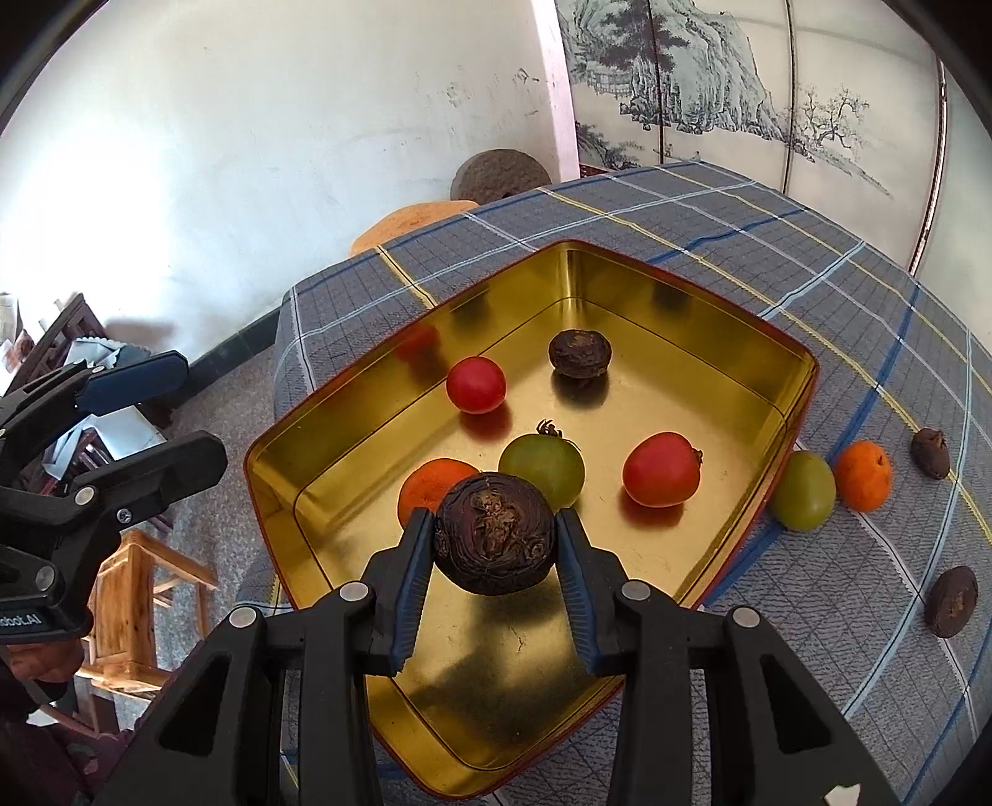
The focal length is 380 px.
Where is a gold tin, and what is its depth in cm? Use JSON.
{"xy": [346, 397], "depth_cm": 18.5}
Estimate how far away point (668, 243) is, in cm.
30.1
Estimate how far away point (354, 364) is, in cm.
18.0
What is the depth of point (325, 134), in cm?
101.2
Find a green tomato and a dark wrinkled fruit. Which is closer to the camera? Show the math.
Green tomato: pixel (543, 469), depth ≈ 14.8 cm
Dark wrinkled fruit: pixel (580, 354), depth ≈ 19.7 cm
Compare the depths: 14.8 < 19.7
Closer: green tomato
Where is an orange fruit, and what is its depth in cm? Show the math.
Location: (431, 481)
Edge pixels: (397, 515), (459, 460)
Apparent size = √((459 − 397)² + (515 − 460)²) = 83 px
Physical size ≈ 3.5 cm
Distance = focal length × physical size / apparent size = 380 × 3.5 / 83 = 16.0 cm
